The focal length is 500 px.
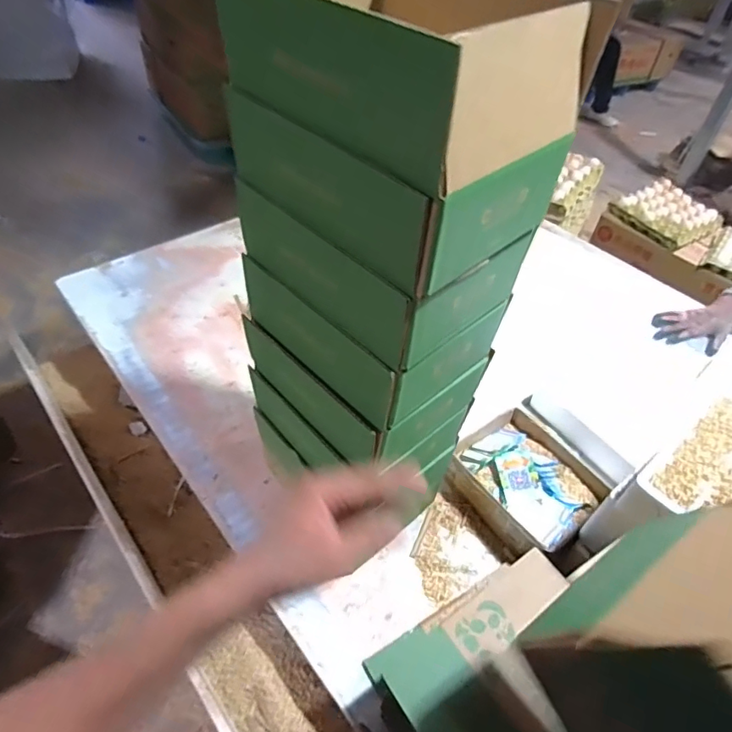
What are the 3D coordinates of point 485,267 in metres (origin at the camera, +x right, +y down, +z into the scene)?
(0.110, -0.091, 0.461)

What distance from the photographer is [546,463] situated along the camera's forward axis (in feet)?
2.861

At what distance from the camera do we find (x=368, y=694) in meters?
0.670

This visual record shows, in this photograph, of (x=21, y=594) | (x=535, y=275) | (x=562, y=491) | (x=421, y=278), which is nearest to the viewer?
(x=421, y=278)

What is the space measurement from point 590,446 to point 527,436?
14.6 cm

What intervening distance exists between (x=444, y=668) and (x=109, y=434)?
2.667ft

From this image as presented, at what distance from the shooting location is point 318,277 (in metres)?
0.500

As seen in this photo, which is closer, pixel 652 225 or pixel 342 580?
pixel 342 580

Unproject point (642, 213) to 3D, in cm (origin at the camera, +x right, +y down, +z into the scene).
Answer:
(93.3, -51.3, 168.8)

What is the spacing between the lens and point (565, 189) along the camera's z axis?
1552mm

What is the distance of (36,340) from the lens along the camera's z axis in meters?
2.081

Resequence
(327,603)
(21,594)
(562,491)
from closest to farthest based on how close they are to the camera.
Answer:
1. (327,603)
2. (562,491)
3. (21,594)

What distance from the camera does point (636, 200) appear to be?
1.724 metres

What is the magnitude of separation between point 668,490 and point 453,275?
15.52 inches

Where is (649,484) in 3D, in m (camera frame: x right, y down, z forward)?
(0.338, 0.141, 0.597)

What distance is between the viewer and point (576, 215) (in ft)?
5.381

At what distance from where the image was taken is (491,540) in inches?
32.42

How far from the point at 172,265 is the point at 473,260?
3.277 feet

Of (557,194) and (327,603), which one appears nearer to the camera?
(327,603)

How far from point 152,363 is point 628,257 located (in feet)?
5.188

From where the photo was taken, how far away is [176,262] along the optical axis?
124.2 cm

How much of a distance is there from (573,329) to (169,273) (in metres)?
0.964

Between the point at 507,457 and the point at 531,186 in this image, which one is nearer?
the point at 531,186
